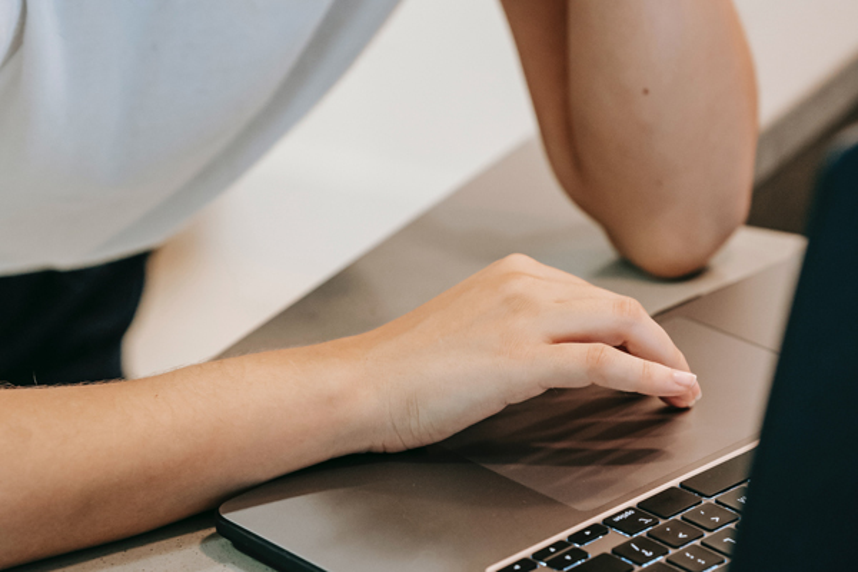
**Question:** Estimate the camera's range to the laptop trackpad at (x=625, y=426). Use centimetres. Just the number.
**Answer:** 53

**Question:** Estimate the camera's range to the keyboard key at (x=721, y=476). Use centimetres. Just the number.
**Answer:** 49

**Question:** Tell me how long the laptop trackpad at (x=625, y=426) is, end to end. Use centimetres. Just the number.
**Answer:** 14

